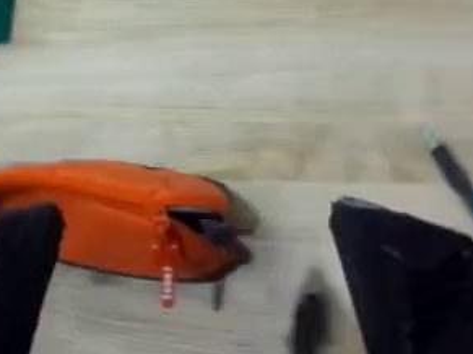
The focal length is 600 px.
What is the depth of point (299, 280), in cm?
42.5
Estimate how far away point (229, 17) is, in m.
0.51
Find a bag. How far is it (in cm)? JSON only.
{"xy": [98, 213], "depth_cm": 40.6}
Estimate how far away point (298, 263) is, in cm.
42.9
